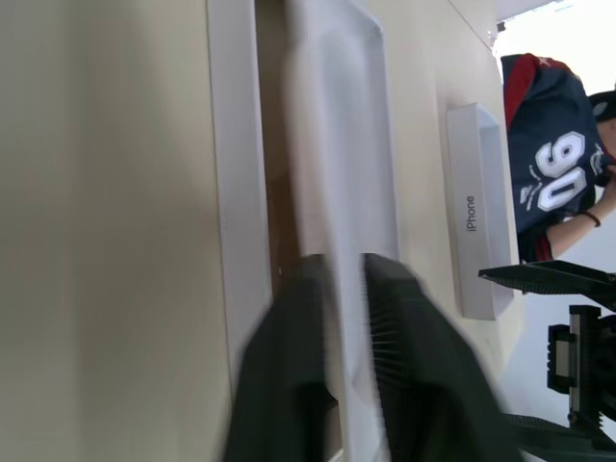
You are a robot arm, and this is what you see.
- Of point (215, 75) and point (92, 256), which lies nearer to the camera?
- Point (92, 256).
- What is the Euclidean distance between point (569, 391) and point (164, 19)?
- 25.3 cm.
- Need depth of point (81, 159) from the camera.
- 9.7 cm.
- What's the camera depth reading for point (569, 391)?
- 20.0 cm.
- Which is the more distant of point (164, 19) and point (455, 254)?
- Point (455, 254).
